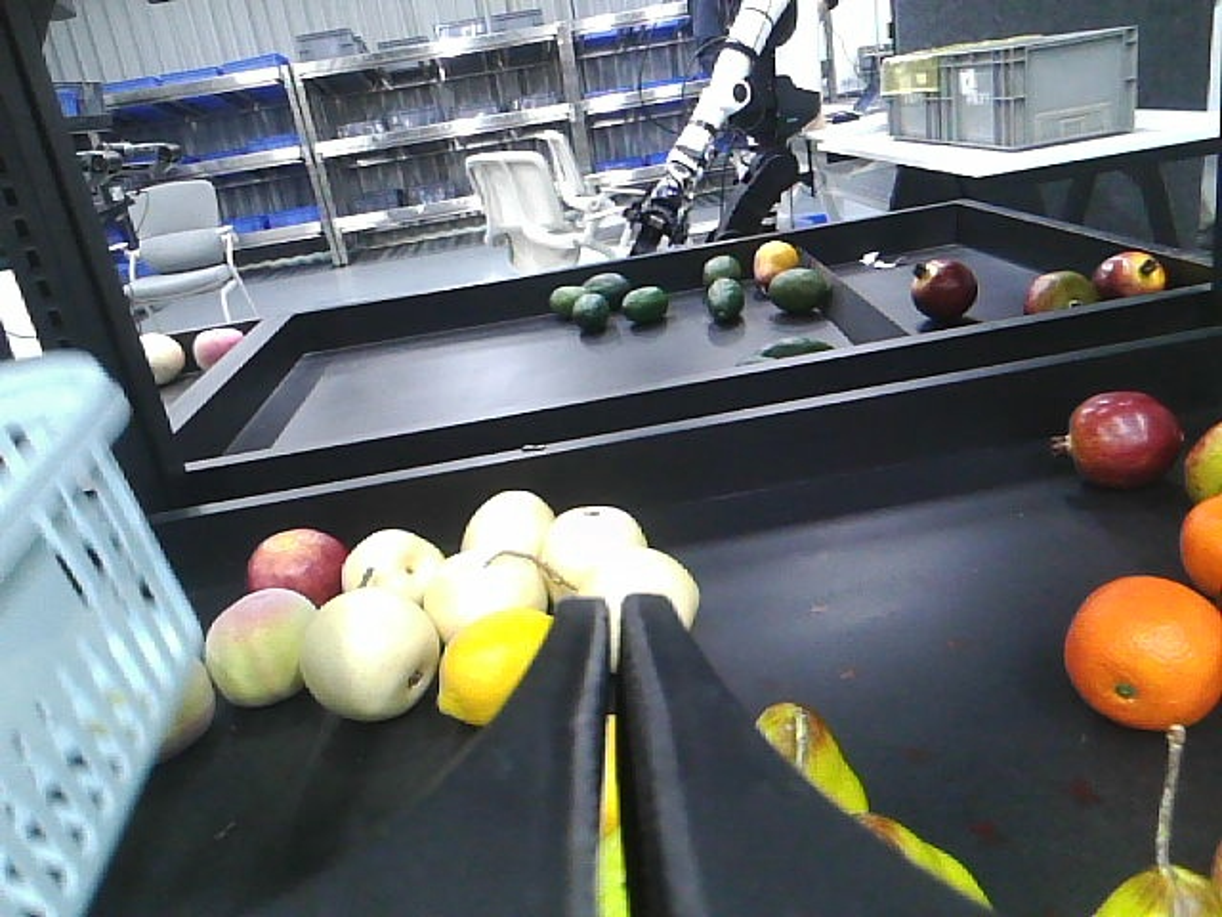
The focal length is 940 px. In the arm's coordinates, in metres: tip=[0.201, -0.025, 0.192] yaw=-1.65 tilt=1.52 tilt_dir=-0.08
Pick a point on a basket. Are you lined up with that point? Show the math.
Basket: at (100, 629)
Spot straight below the gripper: below the image
Error right in the image: about -0.235 m
Error up in the image: about 0.259 m
Image right, in the arm's axes = (cos(yaw), sin(yaw)) = (cos(-1.65), sin(-1.65)) = (-0.079, -0.997)
Image up, in the arm's axes = (-sin(yaw), cos(yaw)) = (0.997, -0.079)
Move = error right * image right + error up * image up = -0.235 * (-0.079, -0.997) + 0.259 * (0.997, -0.079) = (0.277, 0.214) m
Target = tip + move = (0.201, -0.025) + (0.277, 0.214) = (0.478, 0.189) m
Length of the move = sqrt(0.277^2 + 0.214^2) = 0.350 m
Lined up (within 0.02 m)? 0.350 >= 0.02, so no
